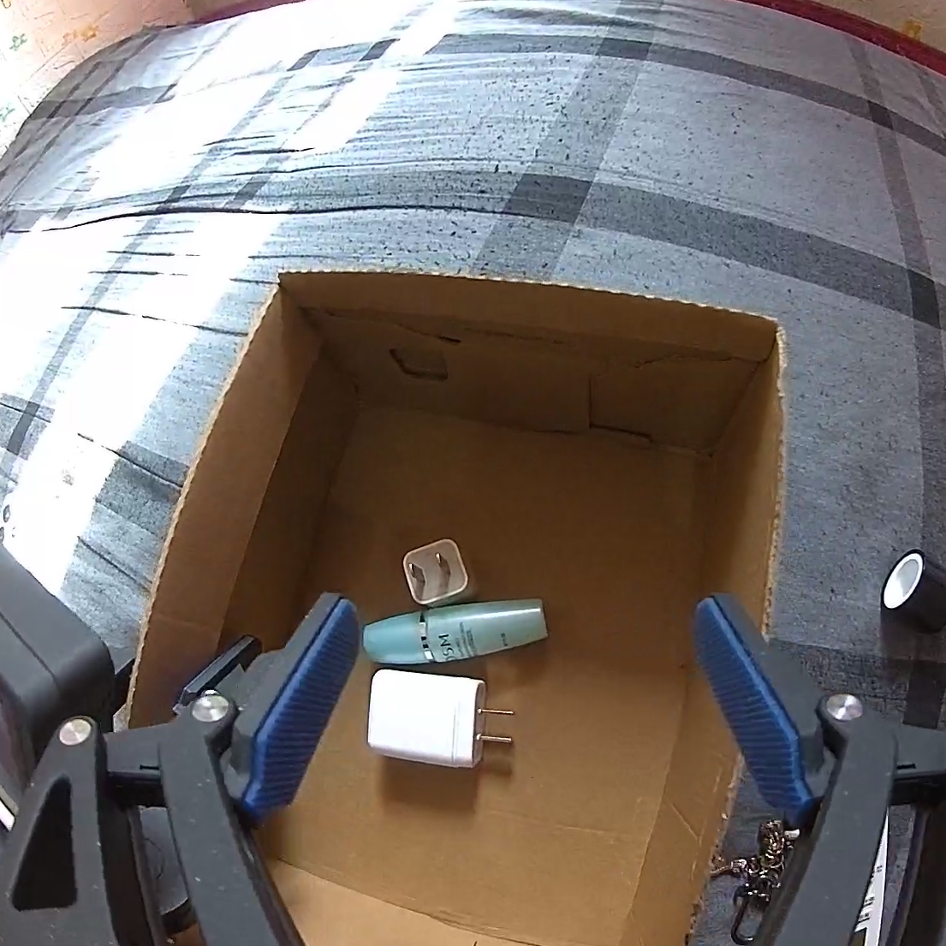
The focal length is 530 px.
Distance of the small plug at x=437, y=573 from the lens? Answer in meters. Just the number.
0.236
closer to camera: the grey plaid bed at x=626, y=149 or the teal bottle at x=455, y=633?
teal bottle
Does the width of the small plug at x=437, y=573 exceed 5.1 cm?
nope
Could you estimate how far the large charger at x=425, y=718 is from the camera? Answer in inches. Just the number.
8.3
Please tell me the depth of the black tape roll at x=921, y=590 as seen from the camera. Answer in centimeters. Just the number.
21.0
